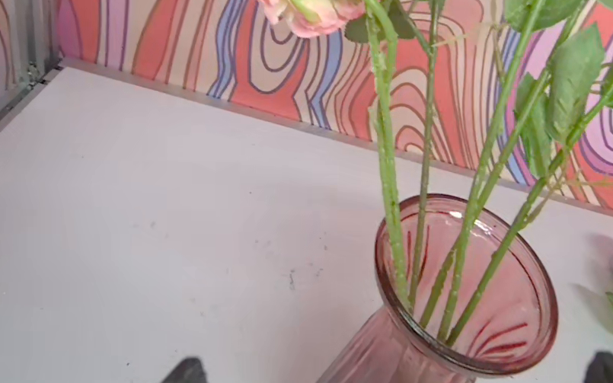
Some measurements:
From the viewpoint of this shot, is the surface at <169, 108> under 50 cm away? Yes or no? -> no
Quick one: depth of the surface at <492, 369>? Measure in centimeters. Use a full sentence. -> Looking through the camera, the surface at <492, 369> is about 22.6 cm away.
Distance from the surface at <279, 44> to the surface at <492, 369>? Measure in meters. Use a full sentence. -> In the real scene, the surface at <492, 369> and the surface at <279, 44> are separated by 0.484 m, point to point.
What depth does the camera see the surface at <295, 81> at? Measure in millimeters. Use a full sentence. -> The camera is separated from the surface at <295, 81> by 657 mm.
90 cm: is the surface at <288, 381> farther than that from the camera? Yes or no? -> no
